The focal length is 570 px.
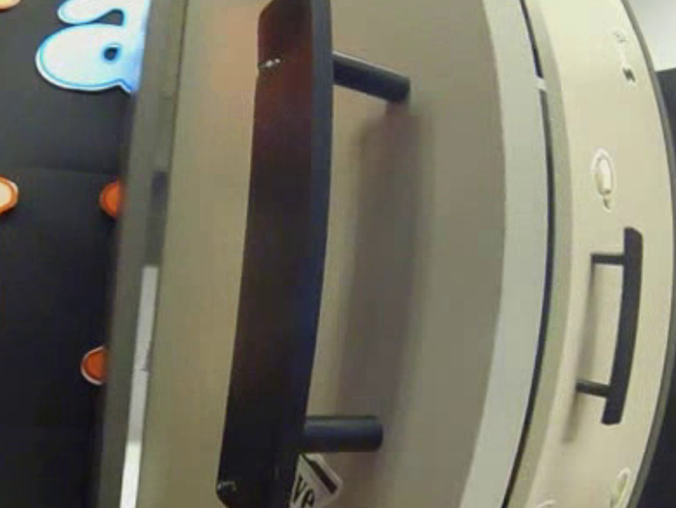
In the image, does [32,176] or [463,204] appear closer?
[463,204]

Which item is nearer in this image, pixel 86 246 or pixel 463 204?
pixel 463 204

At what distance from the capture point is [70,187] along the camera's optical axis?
2.208ft

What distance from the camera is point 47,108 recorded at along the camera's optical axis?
0.67 meters

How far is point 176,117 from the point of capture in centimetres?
33.9

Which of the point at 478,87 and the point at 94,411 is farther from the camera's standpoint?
the point at 94,411

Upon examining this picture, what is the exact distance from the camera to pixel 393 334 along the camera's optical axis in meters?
0.15

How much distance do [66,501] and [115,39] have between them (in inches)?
30.52

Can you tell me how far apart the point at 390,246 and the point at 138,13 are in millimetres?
792

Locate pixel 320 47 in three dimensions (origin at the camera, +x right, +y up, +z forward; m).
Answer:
(0.000, 0.062, 0.140)

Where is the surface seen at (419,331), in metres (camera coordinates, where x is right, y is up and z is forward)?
(0.022, -0.021, 0.143)

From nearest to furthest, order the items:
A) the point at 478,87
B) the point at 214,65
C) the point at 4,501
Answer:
the point at 478,87, the point at 214,65, the point at 4,501

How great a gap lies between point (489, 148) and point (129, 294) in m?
0.25

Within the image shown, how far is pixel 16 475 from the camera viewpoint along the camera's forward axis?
0.60 m

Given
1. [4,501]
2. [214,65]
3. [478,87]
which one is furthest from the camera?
[4,501]

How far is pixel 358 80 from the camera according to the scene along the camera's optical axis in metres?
0.15

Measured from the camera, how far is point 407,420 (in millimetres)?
140

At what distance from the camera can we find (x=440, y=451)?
127 millimetres

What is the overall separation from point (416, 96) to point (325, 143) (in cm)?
3.9

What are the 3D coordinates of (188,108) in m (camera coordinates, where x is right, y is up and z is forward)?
(-0.083, 0.102, 0.321)

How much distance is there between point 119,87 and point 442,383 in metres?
0.73

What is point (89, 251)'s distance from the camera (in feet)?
2.22

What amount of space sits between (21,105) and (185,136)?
49.5 centimetres
